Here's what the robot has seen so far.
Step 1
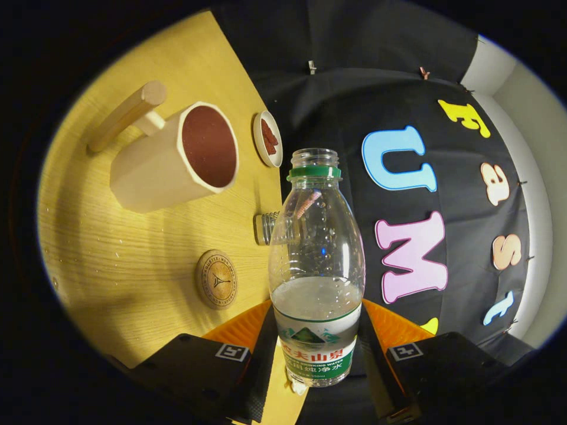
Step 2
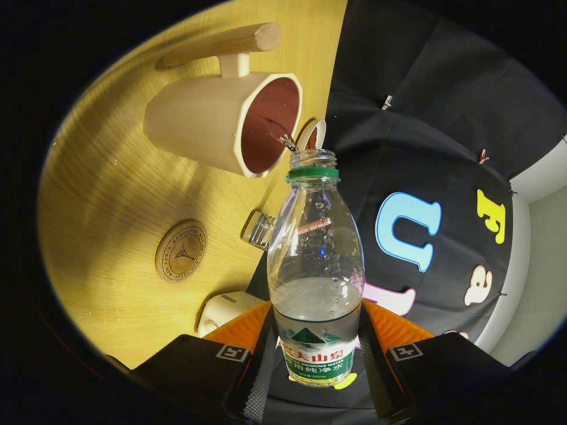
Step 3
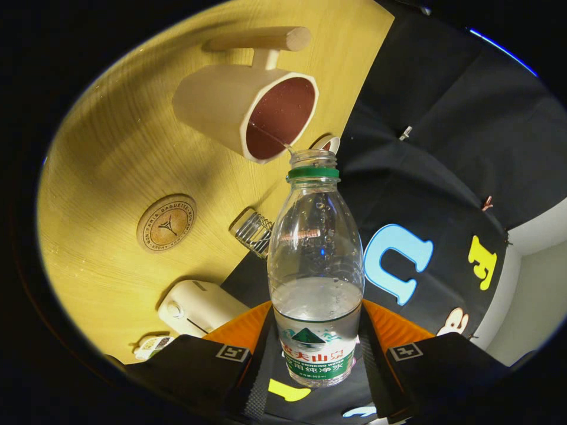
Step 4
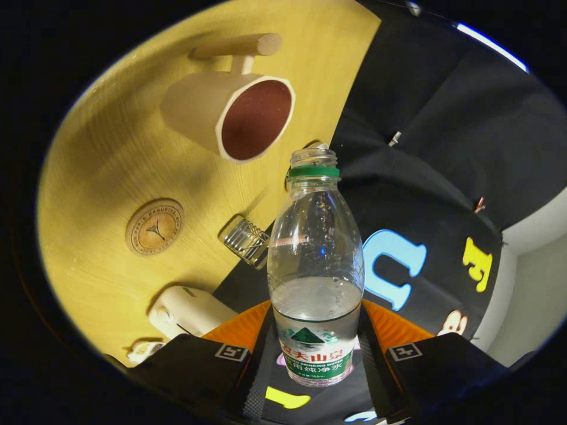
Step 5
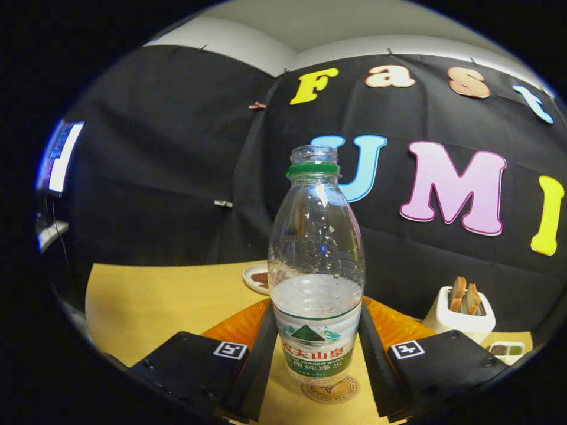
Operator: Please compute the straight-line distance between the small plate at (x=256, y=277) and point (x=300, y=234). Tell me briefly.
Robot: Around 0.539 m.
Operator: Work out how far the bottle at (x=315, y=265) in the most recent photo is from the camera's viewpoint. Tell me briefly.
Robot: About 0.096 m from the camera.
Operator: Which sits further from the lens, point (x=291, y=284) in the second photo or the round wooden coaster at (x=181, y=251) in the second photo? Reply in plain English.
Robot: Probably the round wooden coaster at (x=181, y=251) in the second photo.
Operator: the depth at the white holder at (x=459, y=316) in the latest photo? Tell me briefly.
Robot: About 0.146 m.
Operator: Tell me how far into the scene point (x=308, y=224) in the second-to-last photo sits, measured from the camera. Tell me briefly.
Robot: Roughly 0.100 m from the viewpoint.
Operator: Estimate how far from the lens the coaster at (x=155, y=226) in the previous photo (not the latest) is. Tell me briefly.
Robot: Depth: 0.212 m.
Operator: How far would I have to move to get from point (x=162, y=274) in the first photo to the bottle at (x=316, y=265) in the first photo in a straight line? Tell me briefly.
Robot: Just about 0.188 m.
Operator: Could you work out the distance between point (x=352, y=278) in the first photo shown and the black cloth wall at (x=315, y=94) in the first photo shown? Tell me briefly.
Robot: ~0.974 m
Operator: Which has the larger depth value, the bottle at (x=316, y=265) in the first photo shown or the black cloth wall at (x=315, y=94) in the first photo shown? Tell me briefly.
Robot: the black cloth wall
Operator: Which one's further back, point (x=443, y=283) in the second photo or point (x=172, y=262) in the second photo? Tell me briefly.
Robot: Point (x=443, y=283) in the second photo.
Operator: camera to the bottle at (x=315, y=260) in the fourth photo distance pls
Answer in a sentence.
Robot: It's 0.095 m away.
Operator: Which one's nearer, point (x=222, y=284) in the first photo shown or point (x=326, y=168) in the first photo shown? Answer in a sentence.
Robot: That's point (x=326, y=168) in the first photo shown.
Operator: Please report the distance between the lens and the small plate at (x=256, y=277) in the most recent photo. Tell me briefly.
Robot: Estimated at 0.581 m.
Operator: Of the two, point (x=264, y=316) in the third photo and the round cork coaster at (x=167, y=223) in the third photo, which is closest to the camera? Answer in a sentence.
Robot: The closer one is point (x=264, y=316) in the third photo.
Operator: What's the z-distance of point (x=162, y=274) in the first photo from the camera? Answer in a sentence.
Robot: It's roughly 0.182 m from the lens.
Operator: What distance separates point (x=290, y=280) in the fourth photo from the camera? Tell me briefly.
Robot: About 0.098 m.
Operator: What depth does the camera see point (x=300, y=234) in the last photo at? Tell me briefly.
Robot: Depth: 0.100 m.
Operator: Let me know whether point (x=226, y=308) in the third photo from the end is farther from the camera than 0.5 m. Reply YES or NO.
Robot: NO
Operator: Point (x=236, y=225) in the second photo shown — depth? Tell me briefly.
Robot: 0.372 m or so.
